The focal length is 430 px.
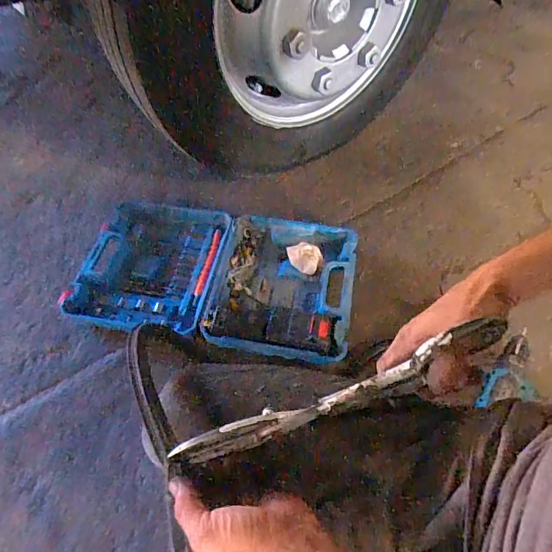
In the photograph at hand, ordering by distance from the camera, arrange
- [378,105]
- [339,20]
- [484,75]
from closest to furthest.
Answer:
[339,20] → [378,105] → [484,75]

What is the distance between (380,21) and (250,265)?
50.9 cm

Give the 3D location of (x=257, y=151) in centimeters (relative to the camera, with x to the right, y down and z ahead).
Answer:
(-4.1, -27.4, 94.0)

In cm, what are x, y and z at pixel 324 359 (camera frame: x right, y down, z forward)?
(7.9, 13.6, 69.8)

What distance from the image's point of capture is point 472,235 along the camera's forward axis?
0.880 metres

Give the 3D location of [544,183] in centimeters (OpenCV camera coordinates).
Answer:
(62.2, -21.5, 99.2)

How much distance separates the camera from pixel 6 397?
0.679m

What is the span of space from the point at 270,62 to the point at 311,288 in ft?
1.323

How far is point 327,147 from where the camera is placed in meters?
1.003

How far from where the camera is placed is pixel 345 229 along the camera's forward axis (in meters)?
0.847

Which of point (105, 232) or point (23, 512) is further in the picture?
point (105, 232)

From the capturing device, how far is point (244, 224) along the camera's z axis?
0.855 m

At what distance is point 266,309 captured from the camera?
2.474 feet

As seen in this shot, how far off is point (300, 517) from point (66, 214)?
0.807m

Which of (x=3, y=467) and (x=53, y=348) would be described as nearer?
(x=3, y=467)

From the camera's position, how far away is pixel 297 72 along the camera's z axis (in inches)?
29.60

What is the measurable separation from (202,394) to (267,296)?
203mm

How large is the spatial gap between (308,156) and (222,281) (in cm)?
39.6

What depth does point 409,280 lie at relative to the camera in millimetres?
820

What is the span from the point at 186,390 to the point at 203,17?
0.589m

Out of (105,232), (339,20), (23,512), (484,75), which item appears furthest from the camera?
(484,75)

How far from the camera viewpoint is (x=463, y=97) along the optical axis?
1.237 metres

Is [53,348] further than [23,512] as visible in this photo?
Yes
